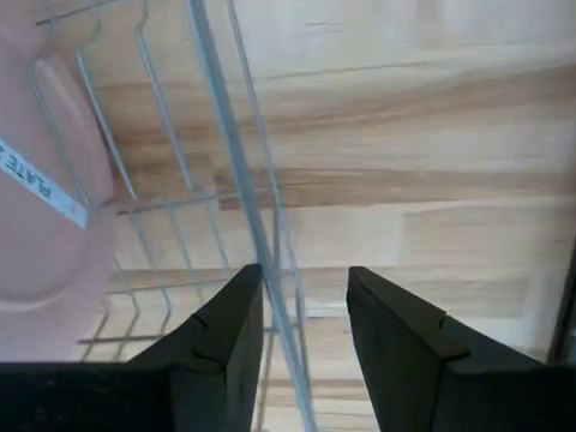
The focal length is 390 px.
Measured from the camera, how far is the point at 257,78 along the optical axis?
0.22m

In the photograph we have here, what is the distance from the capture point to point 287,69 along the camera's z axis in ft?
0.72

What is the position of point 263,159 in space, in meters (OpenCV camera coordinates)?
(-0.016, -0.036, 0.243)

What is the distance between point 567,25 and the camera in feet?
0.64

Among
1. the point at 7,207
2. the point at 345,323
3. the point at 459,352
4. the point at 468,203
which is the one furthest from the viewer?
the point at 345,323

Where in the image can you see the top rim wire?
(269, 282)

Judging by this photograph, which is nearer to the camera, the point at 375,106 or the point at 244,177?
the point at 375,106

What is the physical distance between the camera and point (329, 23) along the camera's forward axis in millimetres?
206

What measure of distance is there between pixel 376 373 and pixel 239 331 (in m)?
0.04

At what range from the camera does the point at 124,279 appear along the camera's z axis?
0.30 metres

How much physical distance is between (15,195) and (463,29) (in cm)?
22.3

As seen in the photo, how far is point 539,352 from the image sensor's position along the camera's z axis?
0.28m

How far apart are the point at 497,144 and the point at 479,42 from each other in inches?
2.22

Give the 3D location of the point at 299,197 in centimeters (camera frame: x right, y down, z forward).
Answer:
(0.7, -1.2, 25.2)

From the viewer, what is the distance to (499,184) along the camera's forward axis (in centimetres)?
23.3

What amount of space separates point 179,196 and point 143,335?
13.7cm

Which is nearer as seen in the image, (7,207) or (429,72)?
(7,207)

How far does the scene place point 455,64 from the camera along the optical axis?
20.7cm
